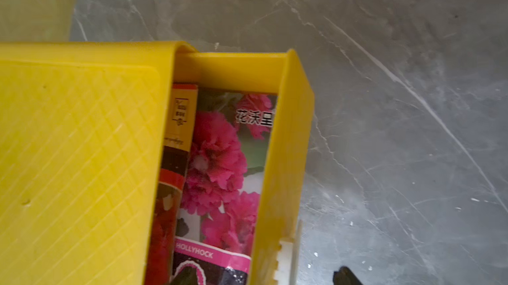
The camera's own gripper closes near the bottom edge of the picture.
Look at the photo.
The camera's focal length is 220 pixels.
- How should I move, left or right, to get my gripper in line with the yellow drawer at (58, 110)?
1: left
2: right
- 1
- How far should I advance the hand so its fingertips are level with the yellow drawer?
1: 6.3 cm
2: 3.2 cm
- 1
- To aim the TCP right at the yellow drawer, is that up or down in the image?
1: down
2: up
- 2
